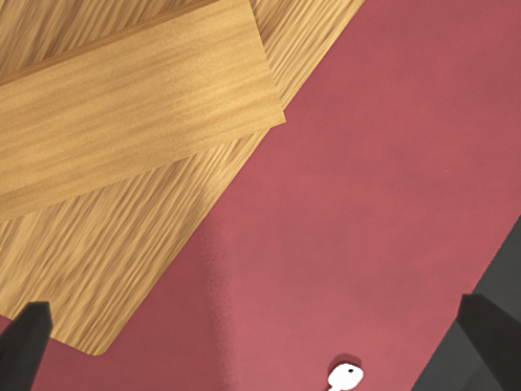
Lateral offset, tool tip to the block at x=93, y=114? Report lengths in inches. left by 2 inches
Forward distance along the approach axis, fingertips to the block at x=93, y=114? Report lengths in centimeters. 10 centimeters
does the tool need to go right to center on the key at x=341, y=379 yes
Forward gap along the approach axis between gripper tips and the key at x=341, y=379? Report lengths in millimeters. 175 millimeters
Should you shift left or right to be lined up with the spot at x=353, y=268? right
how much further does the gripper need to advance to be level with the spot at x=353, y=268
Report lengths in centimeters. 18 centimeters
